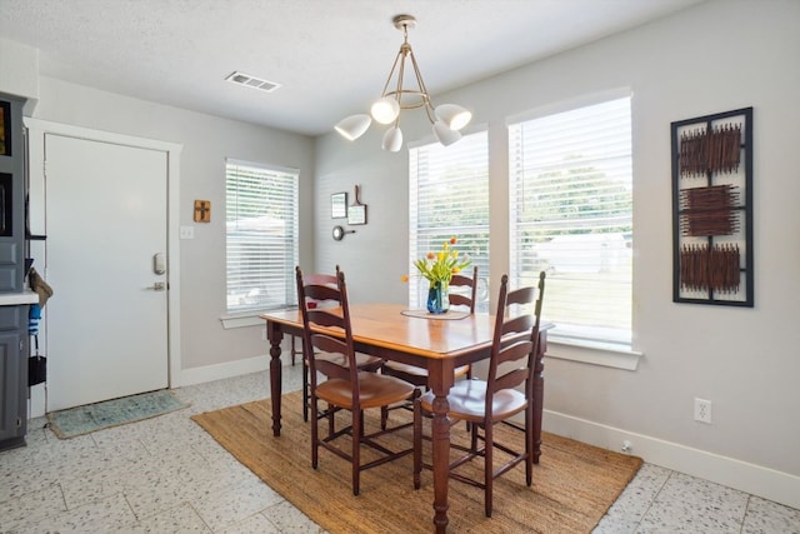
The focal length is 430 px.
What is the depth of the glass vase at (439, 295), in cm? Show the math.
Endpoints: (437, 281), (437, 314)
Actual size: about 20.9 cm
Size in pixels = 314 - 281 = 33 px
Distance = focal length * actual size / size in pixels = 430 * 20.9 / 33 = 272.3 cm
